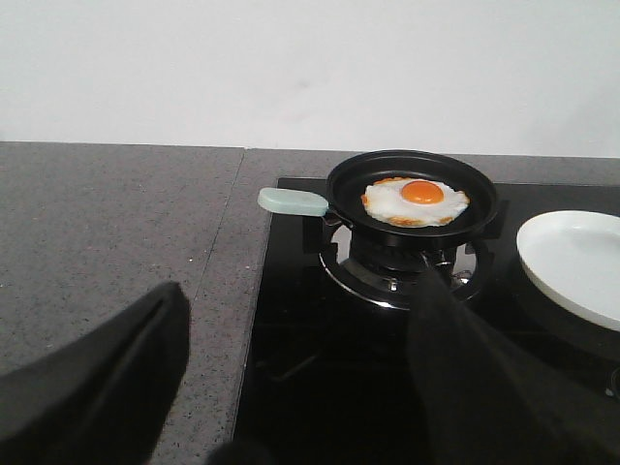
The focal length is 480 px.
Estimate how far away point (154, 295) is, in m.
0.10
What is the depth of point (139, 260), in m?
0.51
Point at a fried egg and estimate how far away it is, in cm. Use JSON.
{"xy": [416, 201], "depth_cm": 47.1}
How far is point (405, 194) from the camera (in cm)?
48.1
